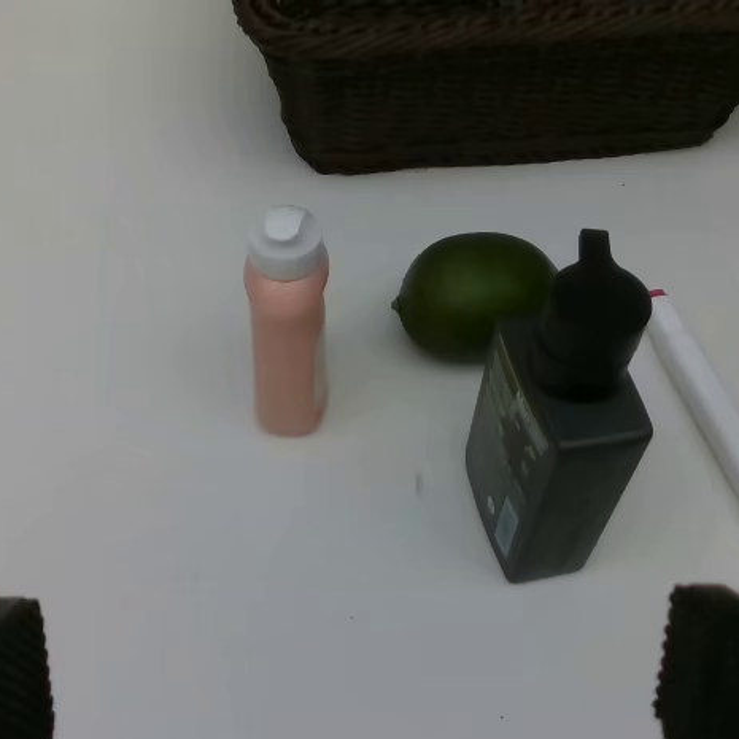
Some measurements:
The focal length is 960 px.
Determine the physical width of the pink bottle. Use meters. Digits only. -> 0.028
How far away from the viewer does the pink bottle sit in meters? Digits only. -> 0.353
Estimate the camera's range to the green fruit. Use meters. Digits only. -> 0.431
